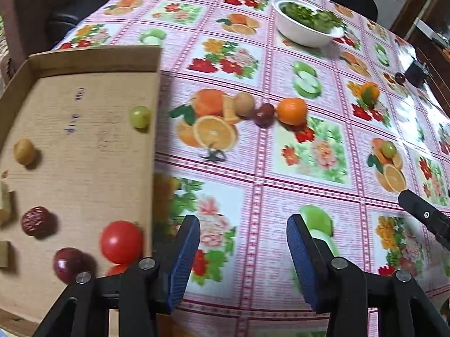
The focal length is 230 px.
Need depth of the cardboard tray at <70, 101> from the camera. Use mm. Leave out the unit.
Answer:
198
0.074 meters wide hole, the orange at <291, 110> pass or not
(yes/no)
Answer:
yes
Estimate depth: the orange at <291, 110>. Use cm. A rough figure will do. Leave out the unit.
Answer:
24
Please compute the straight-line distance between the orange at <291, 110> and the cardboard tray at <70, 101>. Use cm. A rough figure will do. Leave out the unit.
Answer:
26
